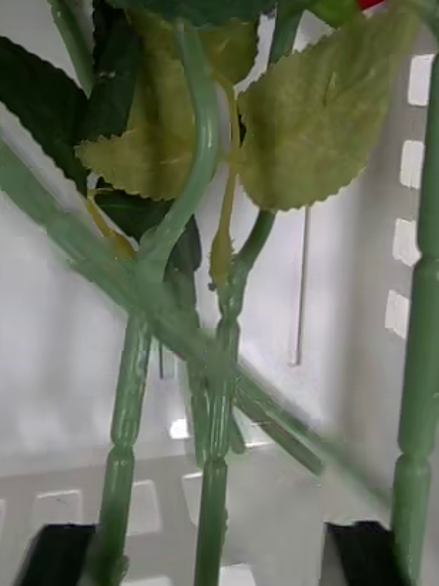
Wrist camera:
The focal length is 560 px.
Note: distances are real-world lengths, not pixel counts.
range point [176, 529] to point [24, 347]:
7.7 cm
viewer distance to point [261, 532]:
18.4 cm
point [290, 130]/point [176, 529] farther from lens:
point [176, 529]
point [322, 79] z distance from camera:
11.8 cm
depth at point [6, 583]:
16.5 cm
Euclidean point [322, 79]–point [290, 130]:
1.3 cm
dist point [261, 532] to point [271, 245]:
9.3 cm
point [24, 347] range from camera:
18.3 cm
